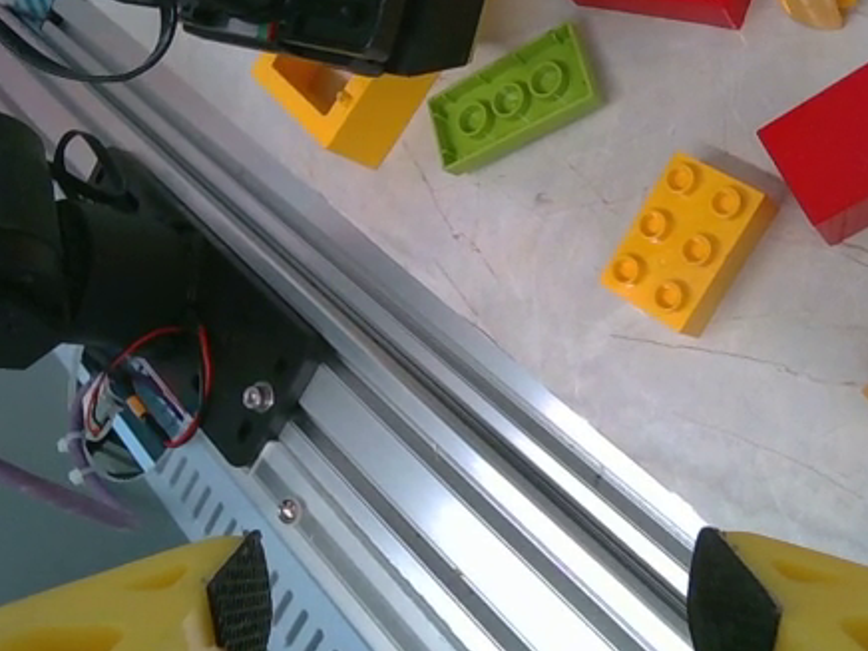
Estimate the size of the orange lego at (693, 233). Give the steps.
Real span: about 4.6 cm
Endpoints: (647, 311), (729, 176)
Span in the image = sqrt((729 - 647)^2 + (311 - 176)^2) = 158 px
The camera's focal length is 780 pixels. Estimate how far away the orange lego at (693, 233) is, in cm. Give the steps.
Depth = focal length * real span / span in the image = 780 * 4.6 / 158 = 22.7 cm
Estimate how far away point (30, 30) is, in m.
0.524
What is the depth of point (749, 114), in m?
0.249
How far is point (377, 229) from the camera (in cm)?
32.5
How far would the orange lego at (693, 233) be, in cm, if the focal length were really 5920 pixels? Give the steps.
Depth = focal length * real span / span in the image = 5920 * 4.6 / 158 = 172.4 cm
